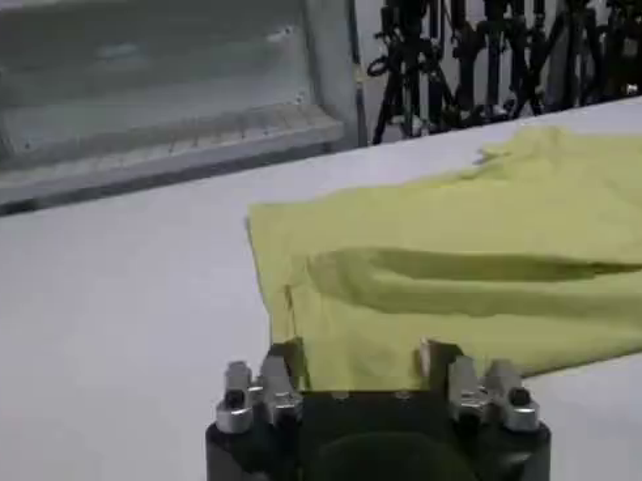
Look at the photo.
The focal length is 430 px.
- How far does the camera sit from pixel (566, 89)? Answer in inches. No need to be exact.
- 53 inches.
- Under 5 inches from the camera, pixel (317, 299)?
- No.
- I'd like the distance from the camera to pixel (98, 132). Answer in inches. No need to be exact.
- 50 inches.
